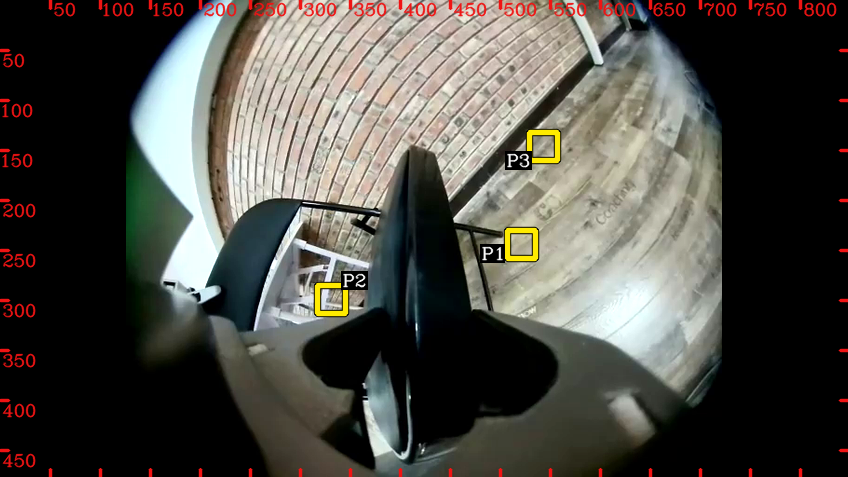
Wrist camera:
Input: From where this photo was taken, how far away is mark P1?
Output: Depth: 45.7 cm.
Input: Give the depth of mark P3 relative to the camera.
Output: I'd say 45.8 cm.
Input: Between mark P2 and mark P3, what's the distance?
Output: 198.9 cm or so.
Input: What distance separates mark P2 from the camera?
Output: It's about 123.6 cm away.
